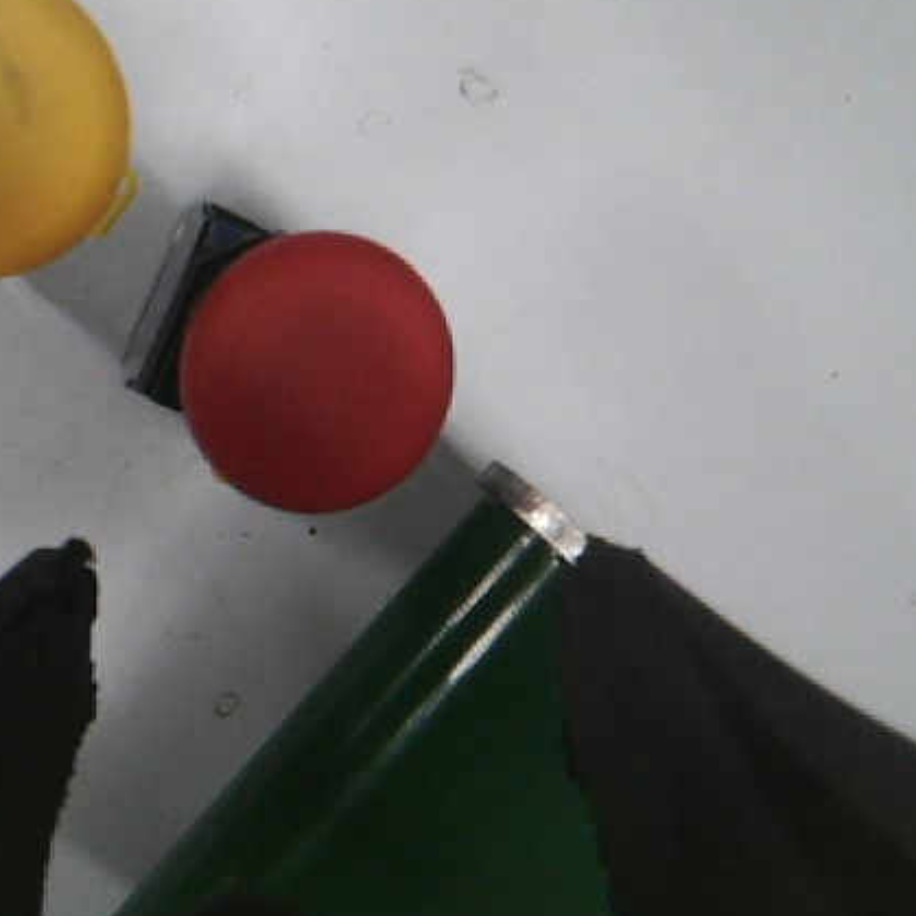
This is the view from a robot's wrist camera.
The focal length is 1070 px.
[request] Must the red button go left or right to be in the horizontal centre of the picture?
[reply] right
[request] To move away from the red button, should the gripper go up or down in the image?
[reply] down
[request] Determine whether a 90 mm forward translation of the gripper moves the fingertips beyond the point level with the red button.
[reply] yes
